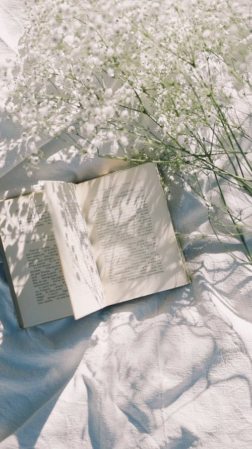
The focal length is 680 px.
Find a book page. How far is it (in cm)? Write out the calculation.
Pixel: (131, 234)
Opposite edges: (115, 173), (146, 294)
Span in the image = √((146 − 115)² + (294 − 173)²) = 125 px
Real span ≈ 17.5 cm
Depth = focal length × real span ÷ span in the image = 680 × 17.5 ÷ 125 = 95.2 cm
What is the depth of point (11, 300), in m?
0.97
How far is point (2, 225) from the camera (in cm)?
95.4
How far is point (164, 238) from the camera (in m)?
0.95
